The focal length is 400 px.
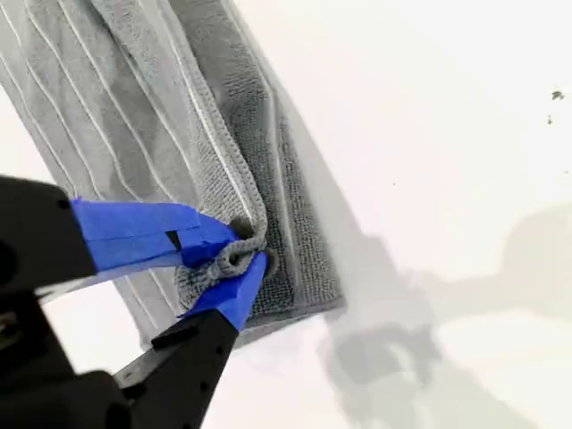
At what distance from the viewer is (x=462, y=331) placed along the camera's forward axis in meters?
0.186

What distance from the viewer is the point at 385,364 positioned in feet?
0.677

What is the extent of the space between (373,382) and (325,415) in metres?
0.038

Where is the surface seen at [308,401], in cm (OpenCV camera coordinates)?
(1.1, 10.8, 23.4)

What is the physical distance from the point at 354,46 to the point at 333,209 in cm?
7.6

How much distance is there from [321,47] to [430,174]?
0.251 ft

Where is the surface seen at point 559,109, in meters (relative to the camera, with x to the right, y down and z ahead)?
(0.102, -0.039, 0.152)

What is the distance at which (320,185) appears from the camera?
0.201 metres

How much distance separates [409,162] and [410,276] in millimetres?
54

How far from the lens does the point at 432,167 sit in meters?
0.179

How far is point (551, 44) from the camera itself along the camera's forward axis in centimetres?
14.9

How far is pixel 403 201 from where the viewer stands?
187 mm

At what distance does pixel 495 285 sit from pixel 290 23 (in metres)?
0.150

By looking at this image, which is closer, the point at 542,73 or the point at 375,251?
the point at 542,73

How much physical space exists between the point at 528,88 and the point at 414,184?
0.186 feet

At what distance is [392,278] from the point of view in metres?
0.196

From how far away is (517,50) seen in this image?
15.5cm

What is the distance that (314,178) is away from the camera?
201mm

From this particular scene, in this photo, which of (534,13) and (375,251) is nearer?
(534,13)

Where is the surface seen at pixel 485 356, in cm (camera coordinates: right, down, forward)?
(8.9, 6.4, 18.4)
